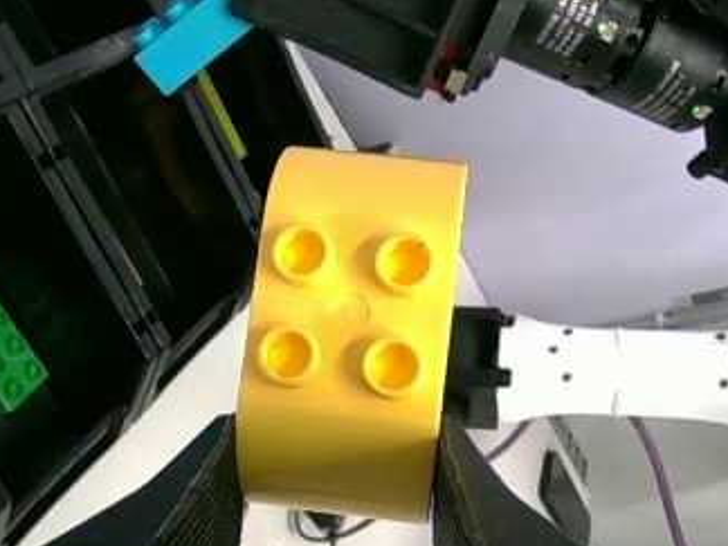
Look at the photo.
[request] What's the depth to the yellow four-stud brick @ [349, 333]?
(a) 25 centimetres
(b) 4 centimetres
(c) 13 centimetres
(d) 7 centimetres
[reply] (c) 13 centimetres
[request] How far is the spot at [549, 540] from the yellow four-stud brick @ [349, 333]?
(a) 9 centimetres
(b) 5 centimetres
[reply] (b) 5 centimetres
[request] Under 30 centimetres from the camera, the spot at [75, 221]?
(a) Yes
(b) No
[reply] (b) No
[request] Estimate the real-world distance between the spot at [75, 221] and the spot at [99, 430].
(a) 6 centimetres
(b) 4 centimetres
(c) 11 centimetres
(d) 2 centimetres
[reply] (c) 11 centimetres
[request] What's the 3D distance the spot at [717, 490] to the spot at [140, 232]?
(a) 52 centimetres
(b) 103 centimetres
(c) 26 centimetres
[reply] (b) 103 centimetres
